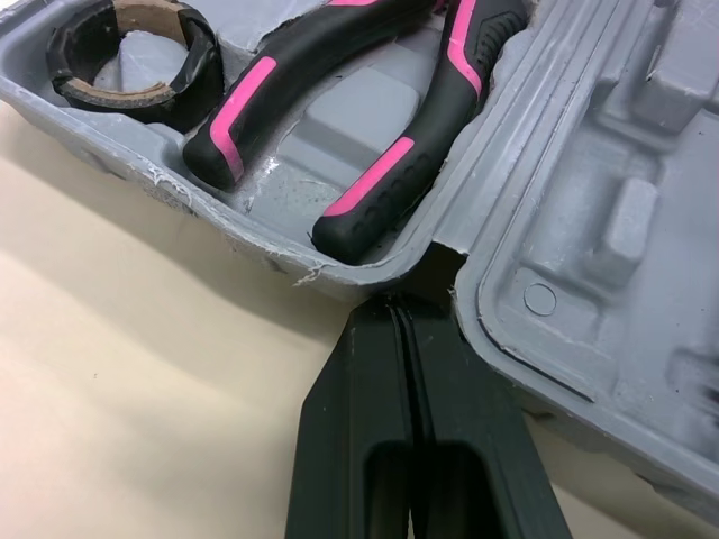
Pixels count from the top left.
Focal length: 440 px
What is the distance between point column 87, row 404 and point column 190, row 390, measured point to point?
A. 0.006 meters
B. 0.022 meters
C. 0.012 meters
B
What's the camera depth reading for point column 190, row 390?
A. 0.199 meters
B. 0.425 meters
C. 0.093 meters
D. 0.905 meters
C
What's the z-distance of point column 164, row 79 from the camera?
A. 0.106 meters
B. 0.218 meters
A
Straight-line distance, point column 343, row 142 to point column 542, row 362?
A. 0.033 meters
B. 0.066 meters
B
